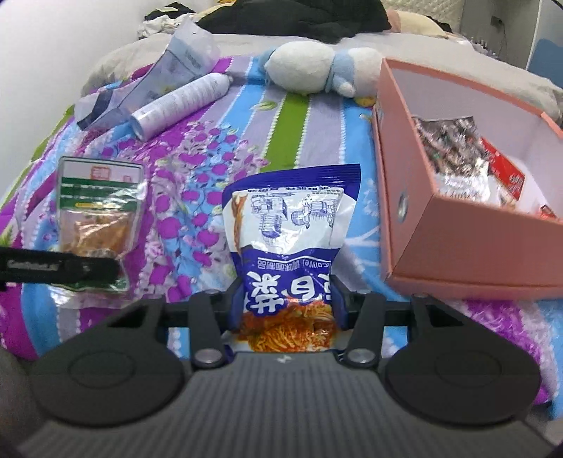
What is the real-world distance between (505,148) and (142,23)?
6.760ft

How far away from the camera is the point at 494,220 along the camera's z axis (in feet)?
0.412

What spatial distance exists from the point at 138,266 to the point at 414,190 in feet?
0.839

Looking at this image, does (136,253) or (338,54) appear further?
(338,54)

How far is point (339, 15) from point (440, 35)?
548 mm

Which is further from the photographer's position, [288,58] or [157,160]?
[288,58]

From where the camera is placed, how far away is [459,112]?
34.3cm

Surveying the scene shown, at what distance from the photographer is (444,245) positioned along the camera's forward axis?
154mm

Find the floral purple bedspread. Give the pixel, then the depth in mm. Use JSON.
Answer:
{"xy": [197, 176], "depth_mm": 328}

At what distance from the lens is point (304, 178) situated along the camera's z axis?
17.6 centimetres

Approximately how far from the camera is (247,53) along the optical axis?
1.769ft

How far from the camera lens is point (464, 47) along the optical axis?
699 millimetres

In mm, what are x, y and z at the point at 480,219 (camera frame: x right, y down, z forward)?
(121, 1, 129)

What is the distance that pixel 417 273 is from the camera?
7.26 inches

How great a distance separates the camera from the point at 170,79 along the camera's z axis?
39.6cm

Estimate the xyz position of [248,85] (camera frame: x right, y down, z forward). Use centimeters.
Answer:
(-7.7, -28.5, 50.8)

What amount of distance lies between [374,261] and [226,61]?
1.730 feet

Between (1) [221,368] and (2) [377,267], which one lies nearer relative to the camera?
(1) [221,368]
